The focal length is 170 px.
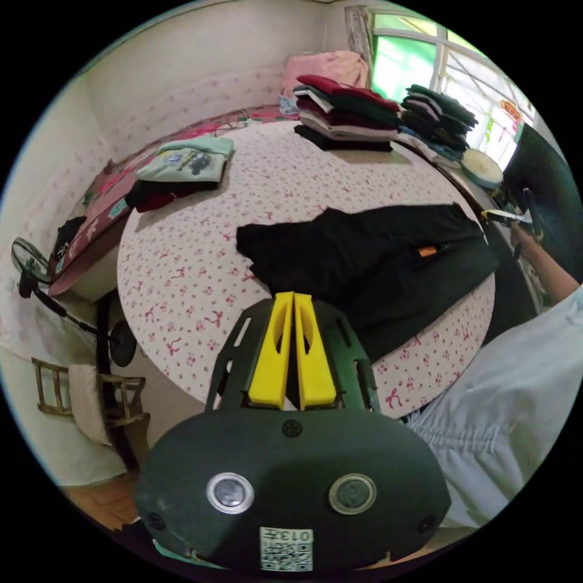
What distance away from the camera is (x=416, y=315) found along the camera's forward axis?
30.5cm

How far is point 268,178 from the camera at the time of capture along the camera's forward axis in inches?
20.35

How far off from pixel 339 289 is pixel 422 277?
23.0 cm

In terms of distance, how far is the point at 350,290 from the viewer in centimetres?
31.1

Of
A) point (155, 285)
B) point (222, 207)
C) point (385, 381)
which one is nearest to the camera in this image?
point (385, 381)

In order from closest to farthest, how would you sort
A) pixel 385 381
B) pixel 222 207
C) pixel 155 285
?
1. pixel 385 381
2. pixel 155 285
3. pixel 222 207

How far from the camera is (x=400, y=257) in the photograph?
0.351 m

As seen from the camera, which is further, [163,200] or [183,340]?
[163,200]

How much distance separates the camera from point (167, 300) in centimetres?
34.4

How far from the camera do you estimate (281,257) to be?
1.157ft

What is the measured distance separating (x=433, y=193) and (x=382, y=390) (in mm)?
833

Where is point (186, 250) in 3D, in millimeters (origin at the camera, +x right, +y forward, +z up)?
(-293, 399, 123)

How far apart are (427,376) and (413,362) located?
0.171 feet

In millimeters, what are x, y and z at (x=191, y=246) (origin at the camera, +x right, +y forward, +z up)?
(-282, 405, 135)

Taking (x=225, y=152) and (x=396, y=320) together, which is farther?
(x=225, y=152)

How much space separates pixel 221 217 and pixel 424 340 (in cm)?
61.8

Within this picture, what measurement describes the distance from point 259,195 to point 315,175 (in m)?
0.225

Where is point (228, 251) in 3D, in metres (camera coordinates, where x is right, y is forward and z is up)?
(-0.164, 0.393, 0.108)

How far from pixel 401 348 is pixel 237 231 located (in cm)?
44.7

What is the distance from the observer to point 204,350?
304 mm

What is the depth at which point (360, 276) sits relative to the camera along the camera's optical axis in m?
0.319

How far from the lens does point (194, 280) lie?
0.364 metres

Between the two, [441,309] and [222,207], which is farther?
[222,207]
